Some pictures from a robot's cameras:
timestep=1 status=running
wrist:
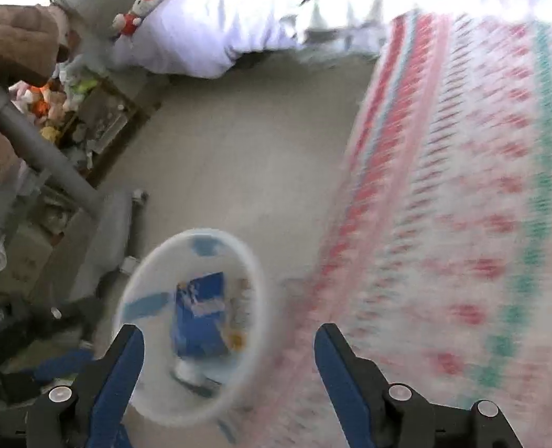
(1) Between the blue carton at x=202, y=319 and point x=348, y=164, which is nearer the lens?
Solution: point x=348, y=164
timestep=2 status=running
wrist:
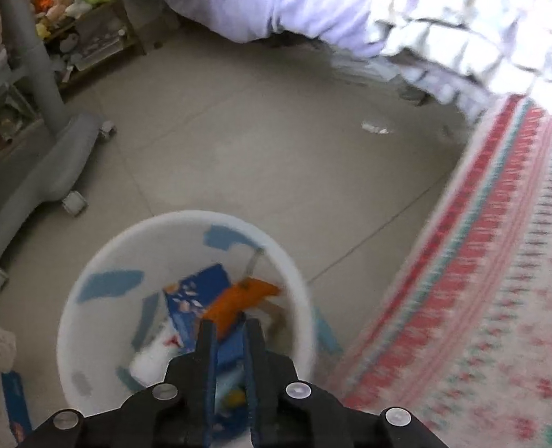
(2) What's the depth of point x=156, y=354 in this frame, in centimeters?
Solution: 24.0
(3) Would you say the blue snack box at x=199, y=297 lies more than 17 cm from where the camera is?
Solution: Yes.
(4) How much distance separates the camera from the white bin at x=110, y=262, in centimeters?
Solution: 22.2
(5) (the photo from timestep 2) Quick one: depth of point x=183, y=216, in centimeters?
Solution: 22.9
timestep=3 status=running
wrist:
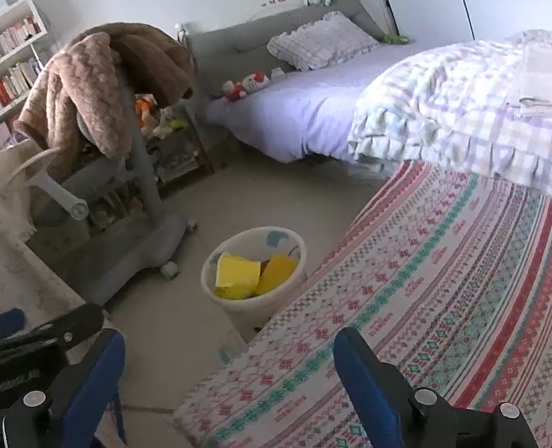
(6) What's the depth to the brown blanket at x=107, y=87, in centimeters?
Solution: 77.1
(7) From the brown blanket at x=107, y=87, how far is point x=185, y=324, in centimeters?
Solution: 72.0
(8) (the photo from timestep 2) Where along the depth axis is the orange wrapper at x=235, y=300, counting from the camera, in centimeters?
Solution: 22.7
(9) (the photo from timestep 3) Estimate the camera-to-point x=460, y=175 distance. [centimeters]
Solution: 49.6
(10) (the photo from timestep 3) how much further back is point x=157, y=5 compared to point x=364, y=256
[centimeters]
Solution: 111.7
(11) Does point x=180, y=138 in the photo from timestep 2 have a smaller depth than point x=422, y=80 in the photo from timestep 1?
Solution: No.
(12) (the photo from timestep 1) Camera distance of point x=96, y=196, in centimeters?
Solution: 90.1
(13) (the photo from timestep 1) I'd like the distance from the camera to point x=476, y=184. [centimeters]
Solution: 16.9
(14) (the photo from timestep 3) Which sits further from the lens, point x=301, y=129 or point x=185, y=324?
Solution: point x=301, y=129
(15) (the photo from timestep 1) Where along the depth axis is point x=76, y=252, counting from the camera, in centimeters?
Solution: 90.3
